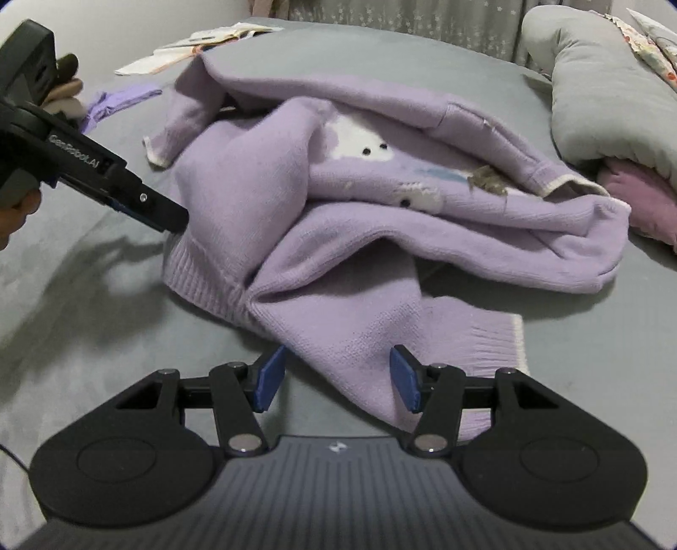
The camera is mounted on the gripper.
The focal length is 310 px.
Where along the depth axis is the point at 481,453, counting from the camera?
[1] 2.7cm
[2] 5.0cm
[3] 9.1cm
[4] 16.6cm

[2]

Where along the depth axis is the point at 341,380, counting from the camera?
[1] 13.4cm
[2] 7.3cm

[1]

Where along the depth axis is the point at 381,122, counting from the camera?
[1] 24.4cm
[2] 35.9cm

[1]

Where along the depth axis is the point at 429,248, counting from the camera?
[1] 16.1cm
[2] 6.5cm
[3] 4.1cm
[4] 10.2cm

[1]

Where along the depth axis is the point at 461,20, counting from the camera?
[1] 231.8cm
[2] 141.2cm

[2]

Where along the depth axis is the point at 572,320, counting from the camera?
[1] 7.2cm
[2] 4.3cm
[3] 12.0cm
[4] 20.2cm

[4]

